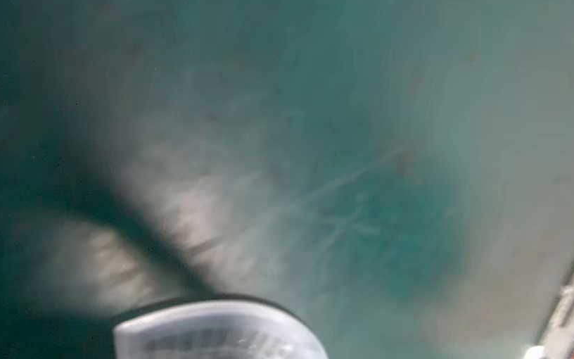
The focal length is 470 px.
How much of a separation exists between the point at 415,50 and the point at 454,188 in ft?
0.137

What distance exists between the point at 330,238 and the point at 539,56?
6.9 centimetres

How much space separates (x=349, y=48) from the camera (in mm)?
88

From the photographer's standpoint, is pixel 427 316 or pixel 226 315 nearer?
pixel 226 315

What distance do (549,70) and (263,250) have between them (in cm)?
8.9

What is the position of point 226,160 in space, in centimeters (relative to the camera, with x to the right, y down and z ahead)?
(-1.1, -0.3, 8.1)

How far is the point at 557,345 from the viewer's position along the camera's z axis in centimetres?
22.7

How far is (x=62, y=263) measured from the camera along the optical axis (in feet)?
0.224

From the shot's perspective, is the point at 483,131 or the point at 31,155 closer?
the point at 31,155

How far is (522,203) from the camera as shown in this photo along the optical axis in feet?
0.503

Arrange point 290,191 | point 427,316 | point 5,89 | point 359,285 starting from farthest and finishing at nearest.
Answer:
1. point 427,316
2. point 359,285
3. point 290,191
4. point 5,89

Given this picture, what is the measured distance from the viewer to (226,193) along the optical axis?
0.273ft

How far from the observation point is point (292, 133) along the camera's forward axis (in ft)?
0.287

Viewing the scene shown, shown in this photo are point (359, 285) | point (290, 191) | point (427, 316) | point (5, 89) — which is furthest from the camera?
point (427, 316)

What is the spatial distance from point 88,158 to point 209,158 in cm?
2.0

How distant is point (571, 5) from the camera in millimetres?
128

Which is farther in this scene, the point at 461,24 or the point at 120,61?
the point at 461,24

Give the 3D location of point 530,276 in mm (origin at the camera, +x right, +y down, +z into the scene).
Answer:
(83, 32, 179)

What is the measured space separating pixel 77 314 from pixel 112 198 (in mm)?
20

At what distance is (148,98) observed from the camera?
68mm

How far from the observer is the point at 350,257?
112 mm

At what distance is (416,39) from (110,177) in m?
0.065

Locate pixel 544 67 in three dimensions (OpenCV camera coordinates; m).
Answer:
(0.063, -0.026, 0.131)
